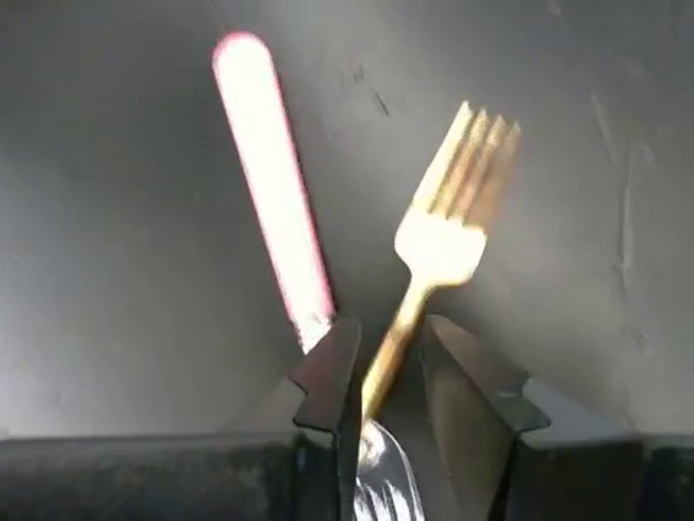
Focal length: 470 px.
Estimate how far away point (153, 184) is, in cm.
16.4
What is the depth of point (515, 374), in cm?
7.3
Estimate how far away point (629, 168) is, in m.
0.144
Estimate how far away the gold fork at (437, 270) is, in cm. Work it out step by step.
True size ≈ 2.3 cm
Edge pixels: (397, 251), (463, 283)
Apparent size = √((463 - 397)² + (283 - 251)²) = 73 px
Depth = focal length × true size / apparent size = 470 × 2.3 / 73 = 14.8 cm
